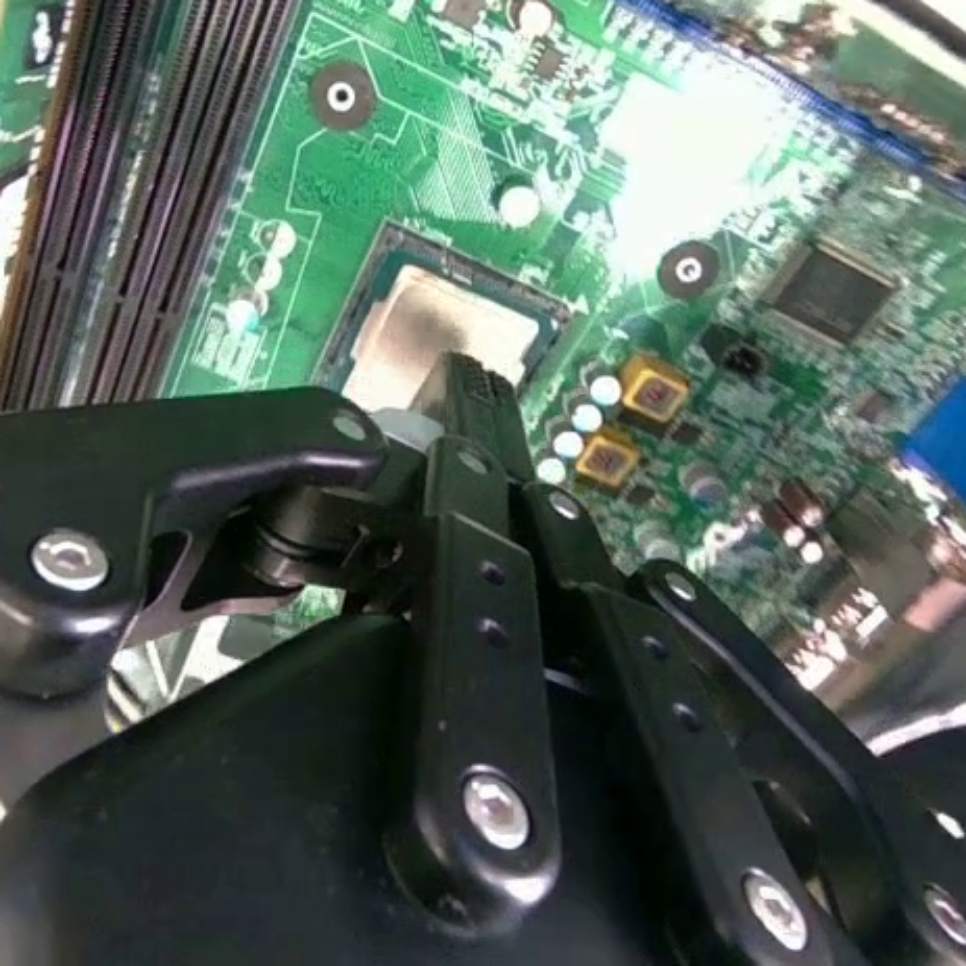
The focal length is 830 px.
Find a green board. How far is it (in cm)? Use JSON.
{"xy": [651, 147], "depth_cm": 15.2}
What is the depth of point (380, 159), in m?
0.15
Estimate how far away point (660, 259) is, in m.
0.16
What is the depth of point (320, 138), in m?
0.15
